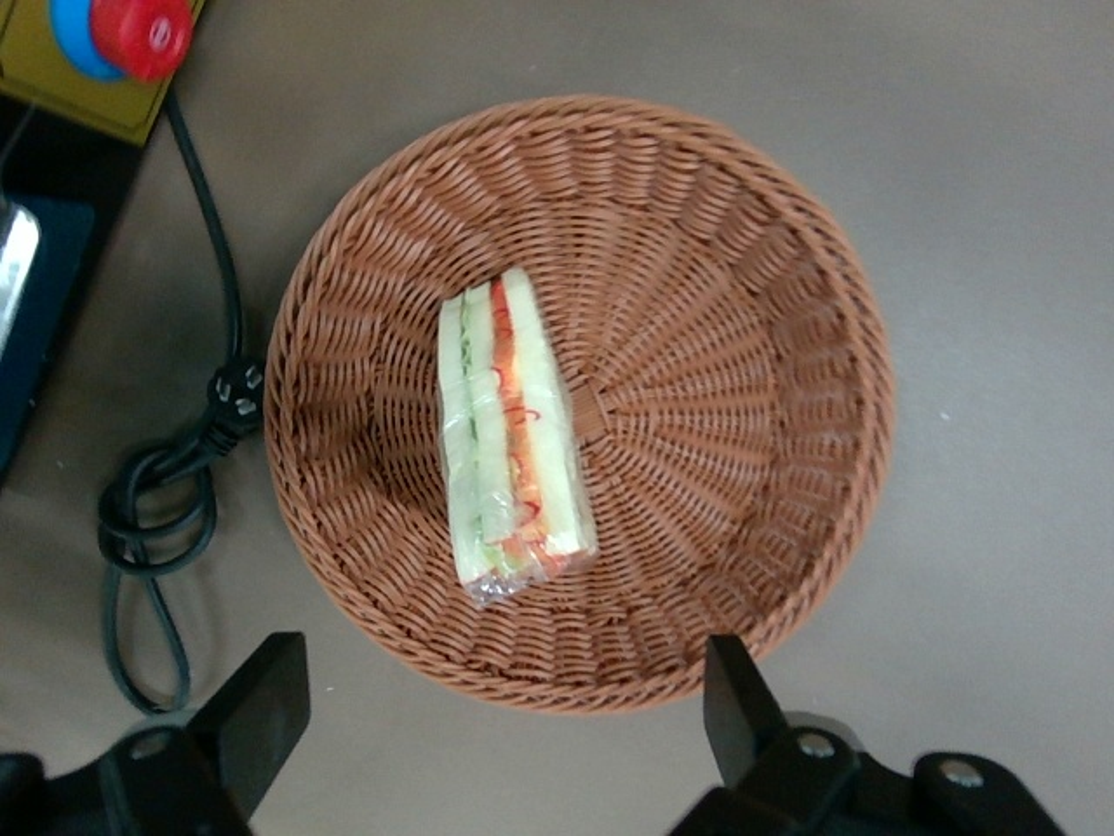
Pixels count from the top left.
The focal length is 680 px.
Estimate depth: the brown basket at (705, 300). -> 34.2 cm.
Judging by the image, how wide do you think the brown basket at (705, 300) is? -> 29.0 cm.
